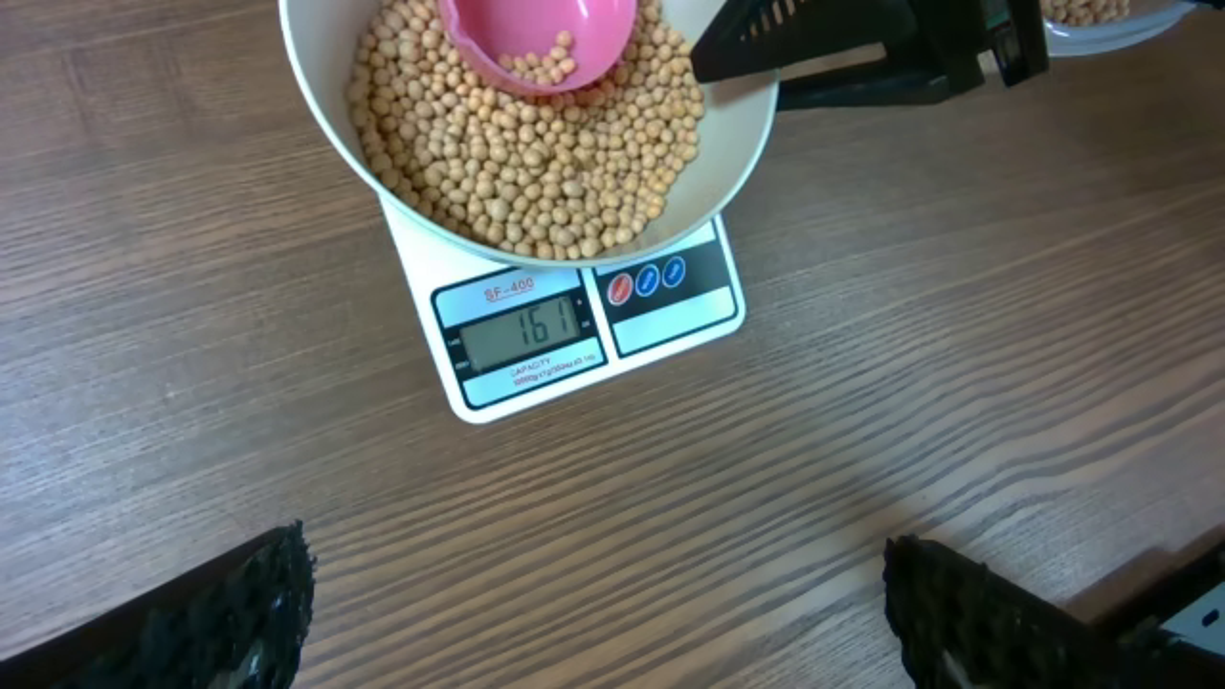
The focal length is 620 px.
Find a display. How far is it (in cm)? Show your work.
Position in the image: (538, 326)
Edges: (467, 351), (572, 314)
Apparent span = sqrt((572 - 467)**2 + (351 - 314)**2) = 111 px
True span ~ 5.0 cm
Depth = focal length * true span / apparent span = 620 * 5.0 / 111 = 27.9 cm
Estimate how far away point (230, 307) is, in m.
0.263
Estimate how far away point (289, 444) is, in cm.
26.5
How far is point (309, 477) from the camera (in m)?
0.266
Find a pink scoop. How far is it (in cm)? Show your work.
Position in the image: (494, 27)
Edges: (456, 47), (624, 47)
Apparent span = 624 - 456 = 168 px
True span ~ 6.7 cm
Depth = focal length * true span / apparent span = 620 * 6.7 / 168 = 24.7 cm
